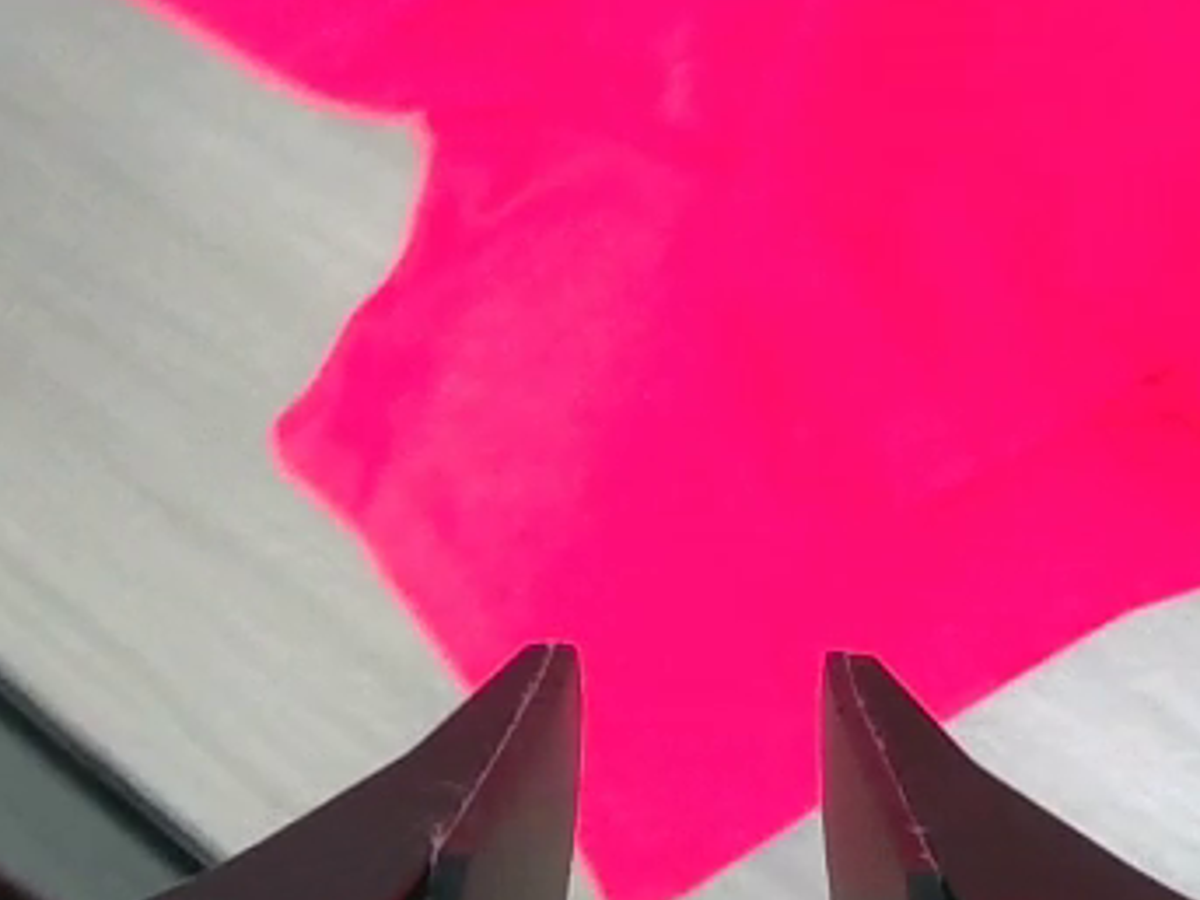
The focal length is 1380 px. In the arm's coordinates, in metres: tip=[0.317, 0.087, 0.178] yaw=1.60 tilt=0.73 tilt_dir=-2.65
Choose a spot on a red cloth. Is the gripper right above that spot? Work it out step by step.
Red cloth: pixel (1051, 134)
Spot straight below the gripper: (985, 431)
Offset right in the picture ≈ 0.011 m
Offset up in the picture ≈ 0.062 m
Picture right, in the arm's axes = (cos(yaw), sin(yaw)) = (cos(1.60), sin(1.60)) = (-0.029, 1.000)
Picture up, in the arm's axes = (-sin(yaw), cos(yaw)) = (-1.000, -0.029)
Move = offset right × picture right + offset up × picture up = 0.011 × (-0.029, 1.000) + 0.062 × (-1.000, -0.029) = (-0.062, 0.009) m
Target = tip + move = (0.317, 0.087) + (-0.062, 0.009) = (0.255, 0.096) m
Distance to move = √((-0.062)² + 0.009²) = 0.063 m
Lined up (within 0.02 m)? 0.063 ≥ 0.02, so no
